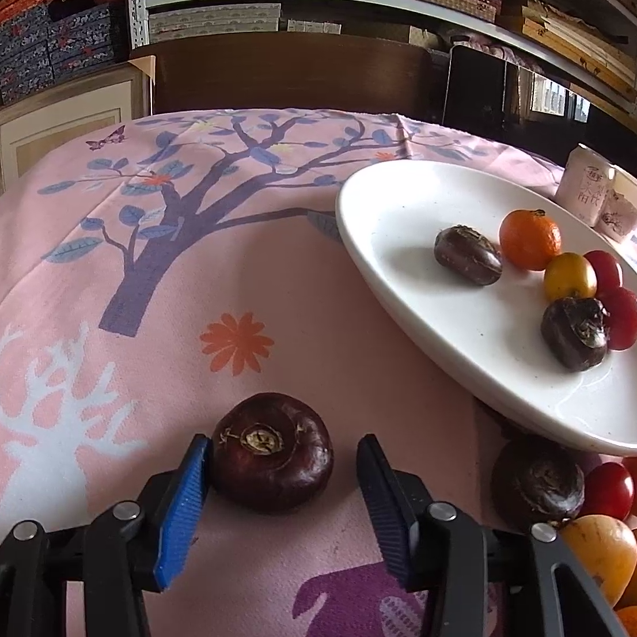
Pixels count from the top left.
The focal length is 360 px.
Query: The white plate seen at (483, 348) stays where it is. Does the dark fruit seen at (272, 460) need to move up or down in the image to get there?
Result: up
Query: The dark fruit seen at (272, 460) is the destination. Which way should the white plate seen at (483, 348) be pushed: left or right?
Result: left
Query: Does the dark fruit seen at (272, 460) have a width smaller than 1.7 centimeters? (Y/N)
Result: N
